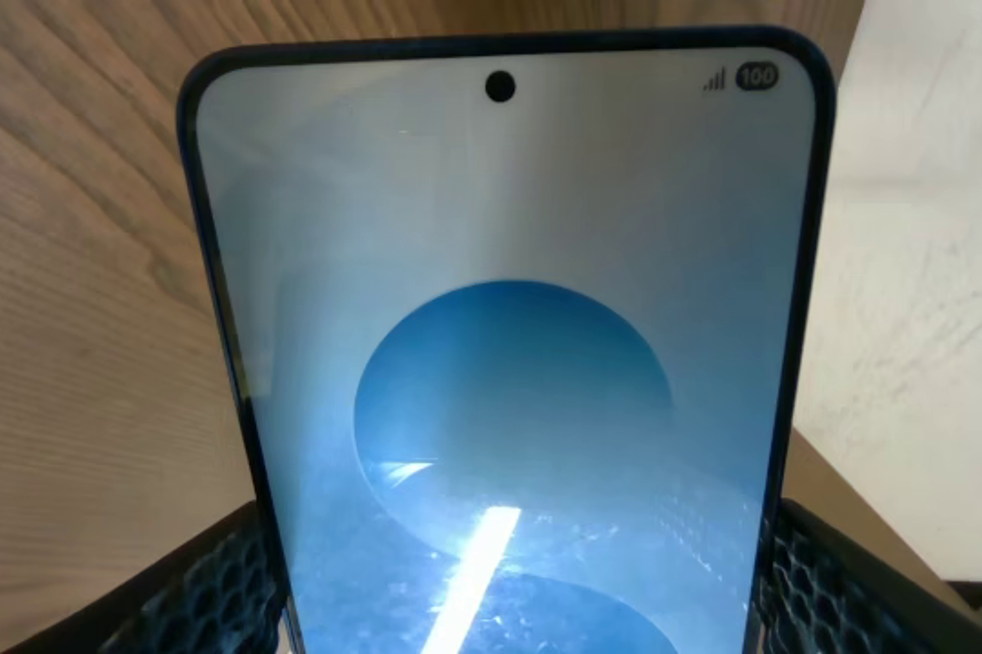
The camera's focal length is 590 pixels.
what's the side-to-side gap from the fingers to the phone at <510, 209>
right 0.1cm
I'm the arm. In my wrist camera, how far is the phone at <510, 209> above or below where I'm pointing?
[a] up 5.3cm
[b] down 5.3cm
[a] up 5.3cm
